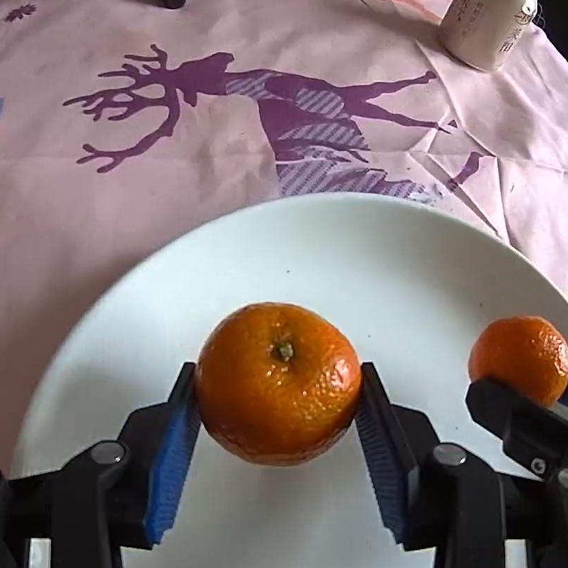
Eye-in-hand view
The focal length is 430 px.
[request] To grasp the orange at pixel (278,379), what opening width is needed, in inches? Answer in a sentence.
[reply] A gripper closing on the orange at pixel (278,379) needs an opening of about 1.6 in.
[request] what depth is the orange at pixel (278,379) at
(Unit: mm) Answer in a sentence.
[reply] Looking through the camera, the orange at pixel (278,379) is about 98 mm away.
